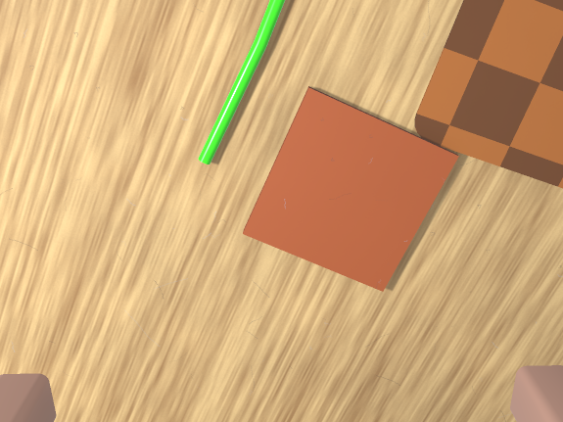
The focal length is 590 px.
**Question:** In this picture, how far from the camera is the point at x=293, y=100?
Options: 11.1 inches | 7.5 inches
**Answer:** 11.1 inches

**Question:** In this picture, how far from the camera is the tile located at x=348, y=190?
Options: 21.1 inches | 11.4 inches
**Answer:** 11.4 inches

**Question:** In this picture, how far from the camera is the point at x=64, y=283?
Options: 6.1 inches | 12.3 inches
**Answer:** 12.3 inches

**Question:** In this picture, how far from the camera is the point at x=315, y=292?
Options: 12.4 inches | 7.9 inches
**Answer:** 12.4 inches

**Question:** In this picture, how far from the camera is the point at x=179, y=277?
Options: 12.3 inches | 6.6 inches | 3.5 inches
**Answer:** 12.3 inches

